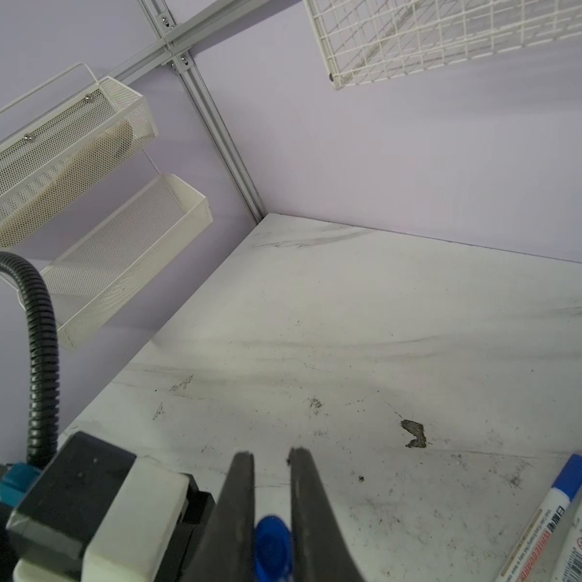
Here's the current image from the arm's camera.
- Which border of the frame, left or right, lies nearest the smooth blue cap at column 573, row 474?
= right
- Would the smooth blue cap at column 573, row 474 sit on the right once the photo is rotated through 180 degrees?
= no
